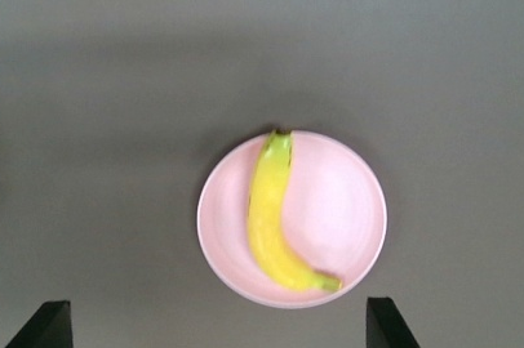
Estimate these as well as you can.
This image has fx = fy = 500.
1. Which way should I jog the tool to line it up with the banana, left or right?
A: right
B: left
A
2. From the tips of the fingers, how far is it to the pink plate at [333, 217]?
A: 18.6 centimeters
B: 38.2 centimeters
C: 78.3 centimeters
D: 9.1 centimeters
B
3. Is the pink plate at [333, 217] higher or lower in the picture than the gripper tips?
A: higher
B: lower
A
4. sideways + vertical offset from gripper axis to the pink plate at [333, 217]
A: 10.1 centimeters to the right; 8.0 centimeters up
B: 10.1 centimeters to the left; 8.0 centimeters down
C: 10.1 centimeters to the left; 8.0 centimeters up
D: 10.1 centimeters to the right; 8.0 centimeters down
D
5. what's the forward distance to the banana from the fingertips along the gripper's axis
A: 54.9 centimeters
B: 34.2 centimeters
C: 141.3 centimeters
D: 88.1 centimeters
B
